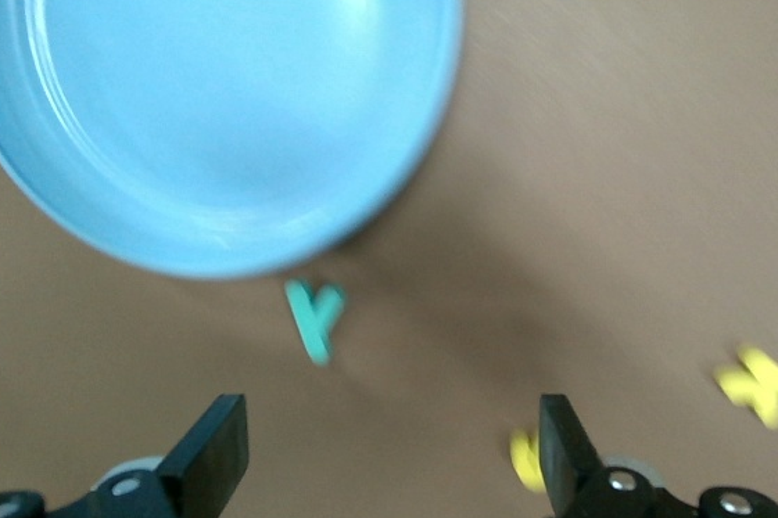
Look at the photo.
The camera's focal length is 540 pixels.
Relative to the gripper's fingertips, the blue plate @ column 217, row 49 is positioned 75 millimetres to the left, 121 millimetres up and 62 millimetres forward.
